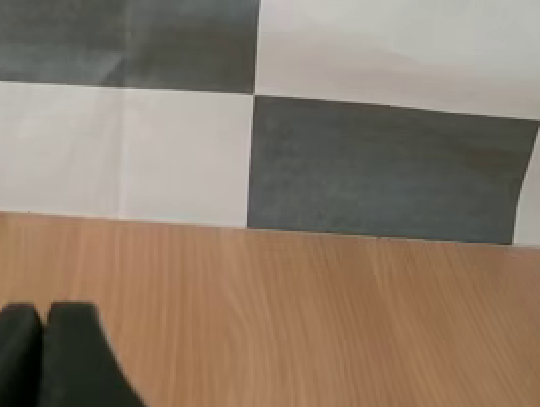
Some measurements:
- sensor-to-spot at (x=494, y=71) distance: 17.9 in
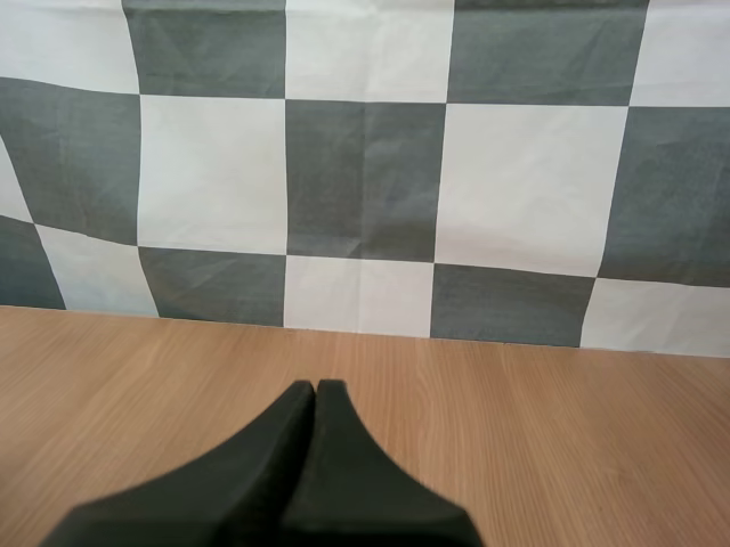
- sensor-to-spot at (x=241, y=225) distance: 18.6 in
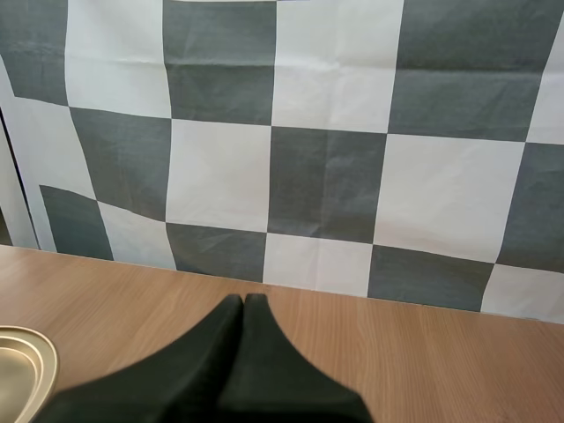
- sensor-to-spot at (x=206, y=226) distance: 21.2 in
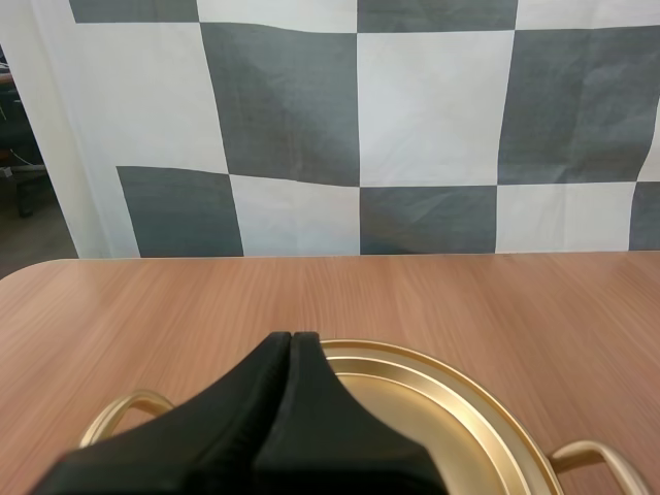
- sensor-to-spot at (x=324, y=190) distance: 18.3 in
